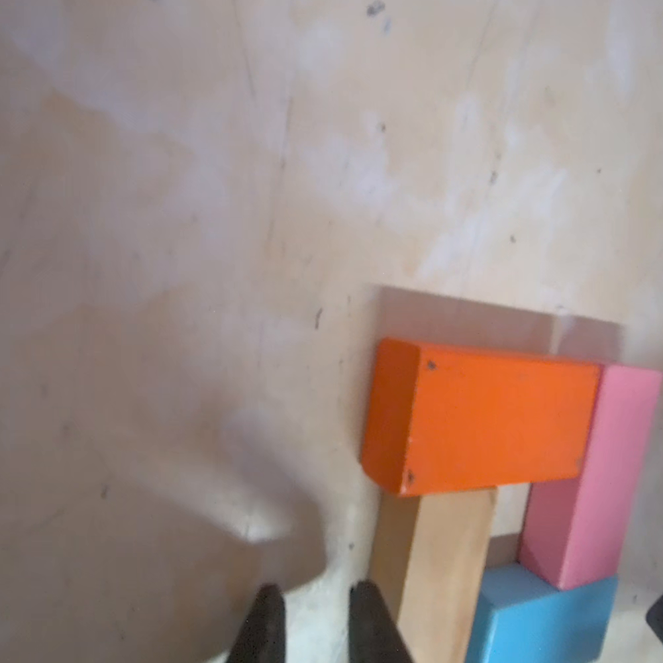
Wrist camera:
- Should the end effector go left or right so it's aligned with the blue block at (538, 632)?
- right
- The orange brick at (476, 417): left or right of the hand?
- right
- How far forward along the gripper's axis does the pink brick at (578, 511) sit relative to the gripper's fingertips? Answer in centimeters.
- 2.9 centimetres
- Ignoring left-right and up-down, how far ahead of the fingers along the tool axis is the orange brick at (476, 417)? Answer in centimeters.
- 1.9 centimetres
- Along the tool's pointing axis, how far past the tip is the blue block at (538, 632)? Answer in centimeters.
- 1.7 centimetres
